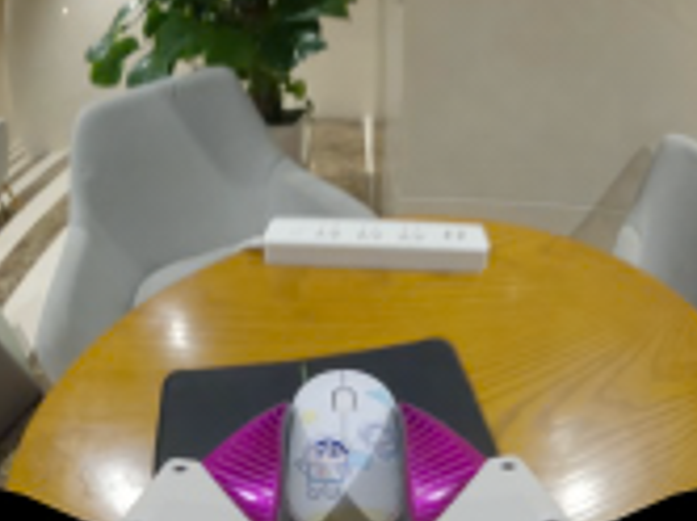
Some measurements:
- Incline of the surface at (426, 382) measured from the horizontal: 1°
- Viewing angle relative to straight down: 52°
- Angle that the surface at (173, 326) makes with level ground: 0°
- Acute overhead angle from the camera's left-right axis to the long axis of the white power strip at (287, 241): 2°
